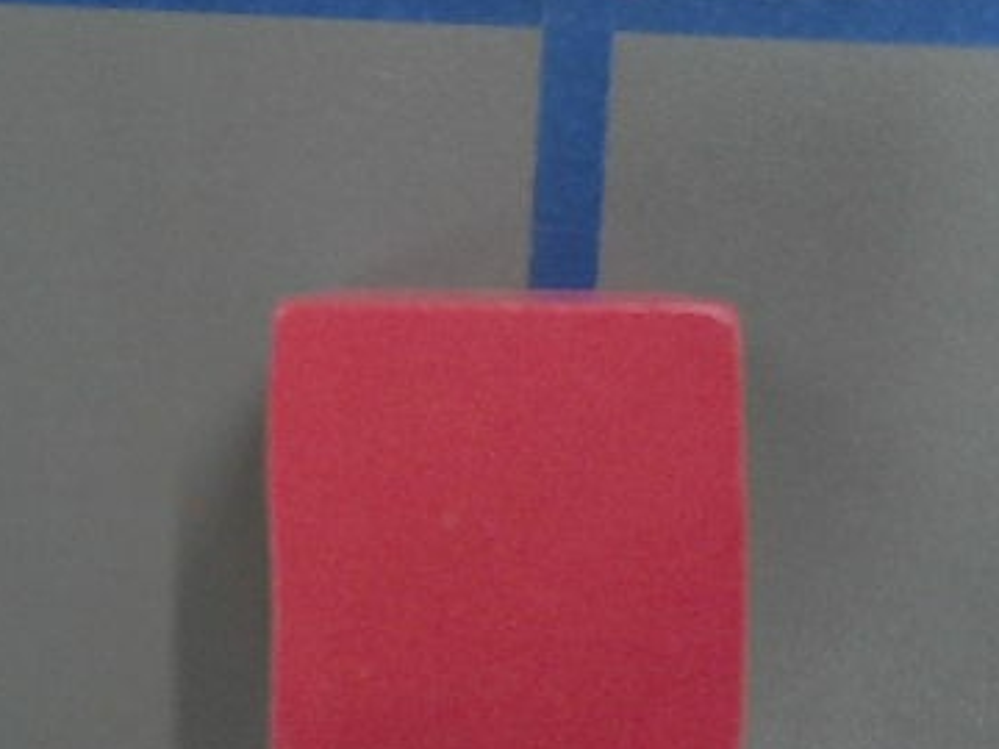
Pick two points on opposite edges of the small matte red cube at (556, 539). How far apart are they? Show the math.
Actual span ≈ 5.0 cm
Endpoints: (273, 539), (742, 539)
Span in the image = 742 − 273 = 469 px
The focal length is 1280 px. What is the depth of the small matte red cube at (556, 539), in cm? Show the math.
Depth = focal length × actual span / span in the image = 1280 × 5.0 / 469 = 13.6 cm
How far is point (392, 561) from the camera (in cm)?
13.7
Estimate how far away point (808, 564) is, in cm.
18.3
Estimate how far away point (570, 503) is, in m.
0.135
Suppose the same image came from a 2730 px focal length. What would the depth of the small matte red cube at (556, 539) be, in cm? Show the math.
Depth = focal length × actual span / span in the image = 2730 × 5.0 / 469 = 29.1 cm
